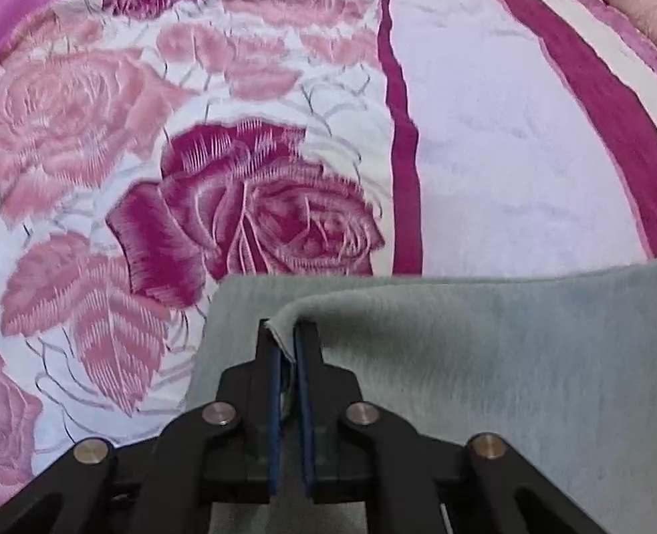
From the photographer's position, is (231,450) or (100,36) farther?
(100,36)

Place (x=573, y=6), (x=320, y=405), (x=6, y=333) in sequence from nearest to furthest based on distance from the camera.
(x=320, y=405)
(x=6, y=333)
(x=573, y=6)

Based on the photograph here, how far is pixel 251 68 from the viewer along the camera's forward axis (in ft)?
0.750

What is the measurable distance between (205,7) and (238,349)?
0.881 feet

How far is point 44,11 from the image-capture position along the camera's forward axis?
19.9 cm

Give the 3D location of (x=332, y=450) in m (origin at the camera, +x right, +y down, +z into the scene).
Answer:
(0.002, 0.036, 0.074)

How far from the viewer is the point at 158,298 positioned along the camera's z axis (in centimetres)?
16.2

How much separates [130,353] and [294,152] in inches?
4.94

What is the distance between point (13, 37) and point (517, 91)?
0.397 meters

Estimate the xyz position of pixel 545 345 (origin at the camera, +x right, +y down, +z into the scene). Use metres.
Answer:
(0.105, 0.040, 0.177)

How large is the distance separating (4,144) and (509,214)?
28.8cm

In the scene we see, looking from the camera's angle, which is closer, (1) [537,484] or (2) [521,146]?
(1) [537,484]

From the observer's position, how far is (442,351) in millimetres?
162

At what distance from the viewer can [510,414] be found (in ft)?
0.522

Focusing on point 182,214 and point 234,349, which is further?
point 182,214

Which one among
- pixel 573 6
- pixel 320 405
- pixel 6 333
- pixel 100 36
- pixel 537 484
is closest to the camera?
pixel 537 484

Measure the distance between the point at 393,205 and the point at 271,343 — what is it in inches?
4.58

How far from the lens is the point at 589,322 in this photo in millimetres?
190

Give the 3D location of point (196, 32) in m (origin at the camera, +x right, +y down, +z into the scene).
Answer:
(-0.087, -0.159, 0.234)

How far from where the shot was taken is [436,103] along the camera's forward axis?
0.842 feet

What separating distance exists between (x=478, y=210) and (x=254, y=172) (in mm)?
124

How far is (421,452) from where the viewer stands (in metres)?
0.070

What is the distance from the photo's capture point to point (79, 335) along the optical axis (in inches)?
5.89
